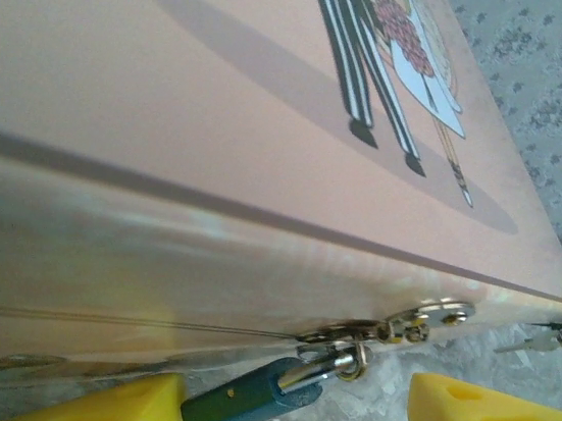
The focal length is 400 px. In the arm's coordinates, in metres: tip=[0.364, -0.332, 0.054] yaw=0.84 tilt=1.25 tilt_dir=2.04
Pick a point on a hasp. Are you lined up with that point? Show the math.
Hasp: at (413, 330)
Spot straight below the gripper: (292, 392)
Gap right in the image ~ 0.002 m
Gap up in the image ~ 0.006 m
Image right, in the arm's axes = (cos(yaw), sin(yaw)) = (cos(0.84), sin(0.84)) = (0.667, 0.745)
Image up, in the arm's axes = (-sin(yaw), cos(yaw)) = (-0.745, 0.667)
Move = gap right * image right + gap up * image up = 0.002 * (0.667, 0.745) + 0.006 * (-0.745, 0.667) = (-0.003, 0.005) m
Goal = tip + move = (0.364, -0.332) + (-0.003, 0.005) = (0.361, -0.327) m
Distance to move = sqrt((-0.003)**2 + 0.005**2) = 0.006 m
Lined up (within 0.02 m)? 0.006 < 0.02, so yes
